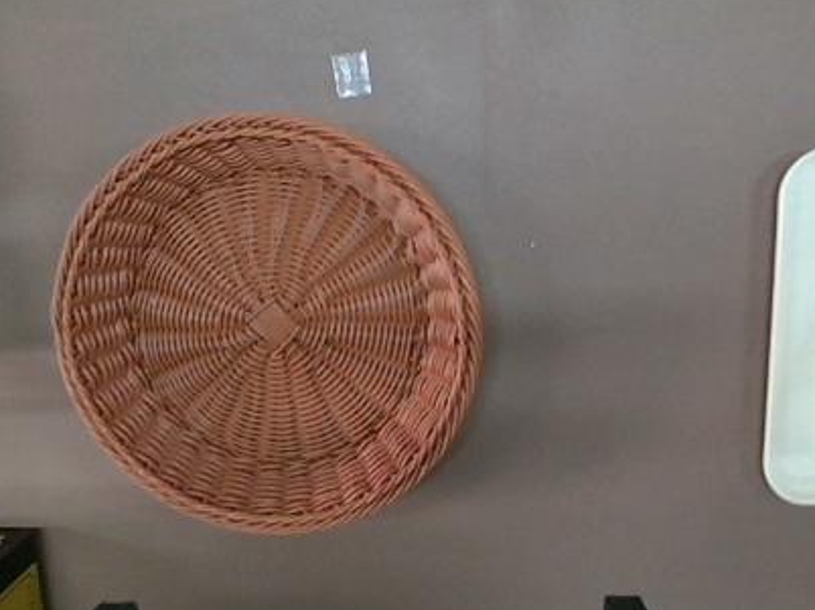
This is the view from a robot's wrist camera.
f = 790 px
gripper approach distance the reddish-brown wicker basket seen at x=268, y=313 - 419 millimeters
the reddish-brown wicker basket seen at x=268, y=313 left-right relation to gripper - left
